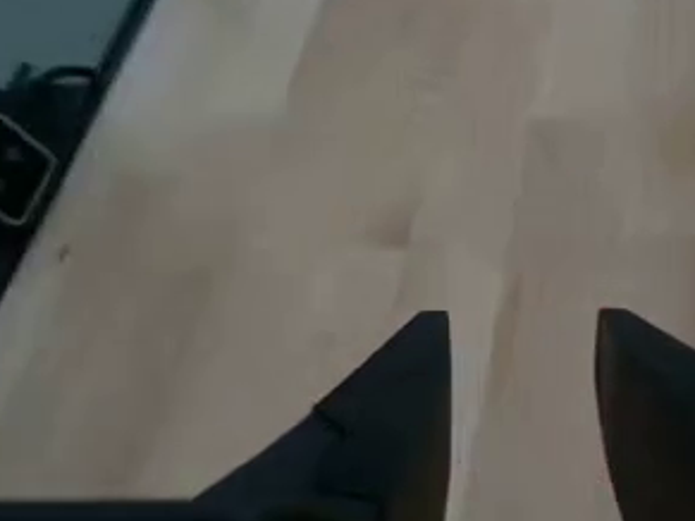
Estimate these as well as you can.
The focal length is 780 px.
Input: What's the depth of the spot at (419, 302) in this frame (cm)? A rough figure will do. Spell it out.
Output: Thirty-one centimetres
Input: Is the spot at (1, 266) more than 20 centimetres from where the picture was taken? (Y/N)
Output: Y
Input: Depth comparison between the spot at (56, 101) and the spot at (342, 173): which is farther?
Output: The spot at (56, 101)
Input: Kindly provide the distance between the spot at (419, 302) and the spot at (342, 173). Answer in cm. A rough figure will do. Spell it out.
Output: Eight centimetres
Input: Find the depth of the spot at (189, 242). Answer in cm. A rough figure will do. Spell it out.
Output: Thirty-seven centimetres
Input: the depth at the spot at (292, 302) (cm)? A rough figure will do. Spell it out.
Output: Thirty-three centimetres
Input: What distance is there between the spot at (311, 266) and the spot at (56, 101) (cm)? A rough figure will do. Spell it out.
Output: Twenty centimetres
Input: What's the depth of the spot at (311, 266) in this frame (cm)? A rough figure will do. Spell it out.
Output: Thirty-three centimetres
